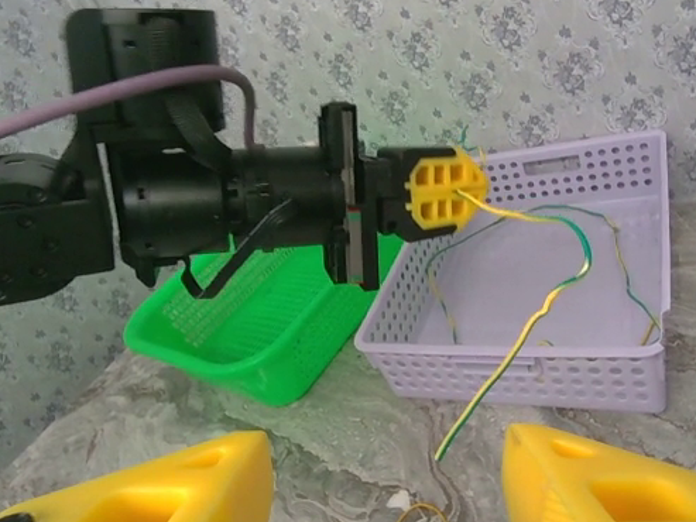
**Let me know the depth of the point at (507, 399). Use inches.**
Approx. 18.4 inches.

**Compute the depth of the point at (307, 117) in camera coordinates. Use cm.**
Approx. 80.8 centimeters.

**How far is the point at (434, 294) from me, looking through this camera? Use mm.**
Approx. 619 millimeters.

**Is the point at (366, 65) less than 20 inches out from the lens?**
No.

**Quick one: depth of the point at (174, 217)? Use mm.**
Approx. 275 millimeters.

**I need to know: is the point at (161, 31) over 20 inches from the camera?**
No.

